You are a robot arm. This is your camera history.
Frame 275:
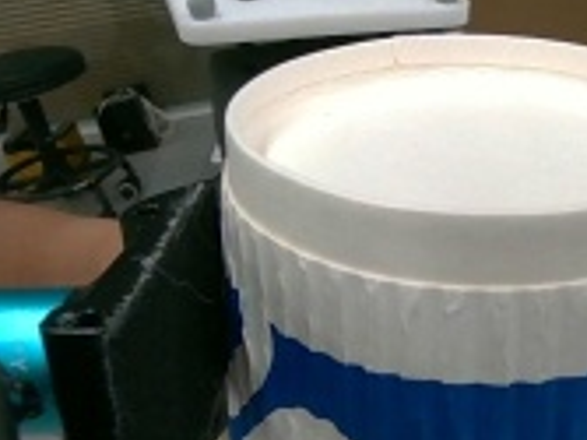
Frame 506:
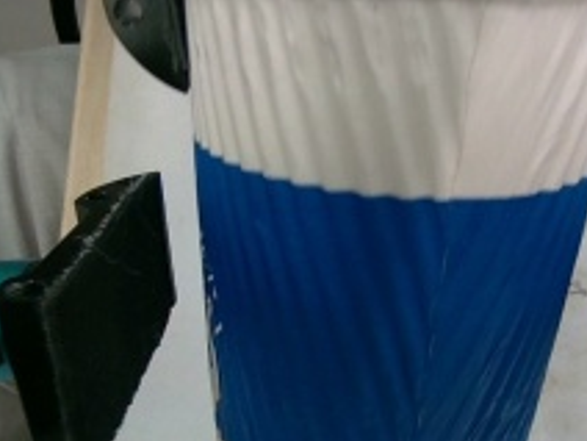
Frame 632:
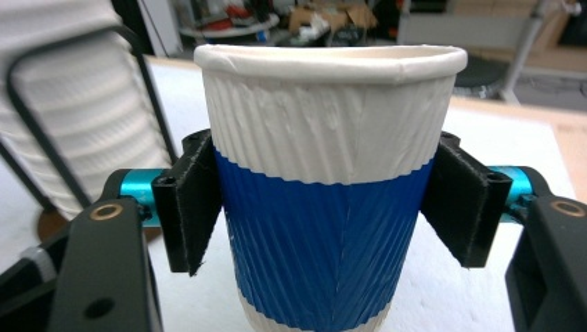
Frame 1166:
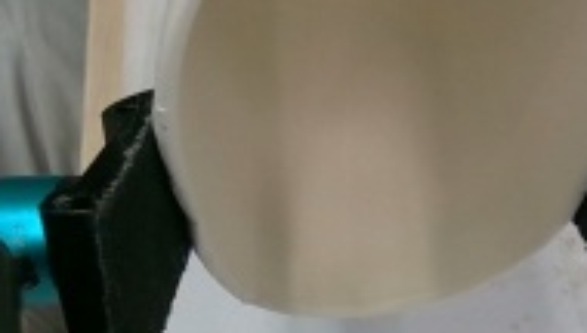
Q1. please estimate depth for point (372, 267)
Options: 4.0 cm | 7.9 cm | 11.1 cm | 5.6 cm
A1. 11.1 cm

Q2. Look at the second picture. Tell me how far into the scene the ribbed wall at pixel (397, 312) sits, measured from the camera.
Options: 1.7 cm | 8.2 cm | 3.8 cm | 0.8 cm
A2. 8.2 cm

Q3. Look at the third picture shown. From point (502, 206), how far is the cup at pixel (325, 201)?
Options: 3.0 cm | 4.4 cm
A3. 4.4 cm

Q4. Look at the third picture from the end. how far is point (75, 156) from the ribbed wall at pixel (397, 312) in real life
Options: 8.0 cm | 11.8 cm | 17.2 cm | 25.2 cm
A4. 17.2 cm

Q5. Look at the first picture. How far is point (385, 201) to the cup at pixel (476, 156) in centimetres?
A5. 1.8 cm.

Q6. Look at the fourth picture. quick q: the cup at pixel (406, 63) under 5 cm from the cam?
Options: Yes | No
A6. No

